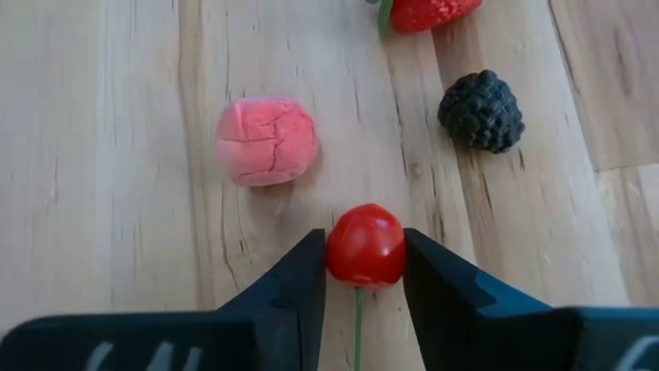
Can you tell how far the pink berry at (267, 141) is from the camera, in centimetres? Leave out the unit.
10
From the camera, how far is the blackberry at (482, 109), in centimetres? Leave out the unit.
10
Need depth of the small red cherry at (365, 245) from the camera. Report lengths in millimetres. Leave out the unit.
92
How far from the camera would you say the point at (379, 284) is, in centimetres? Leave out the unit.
9
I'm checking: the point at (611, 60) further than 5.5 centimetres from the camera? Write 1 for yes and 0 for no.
1
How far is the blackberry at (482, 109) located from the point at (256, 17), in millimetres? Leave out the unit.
90
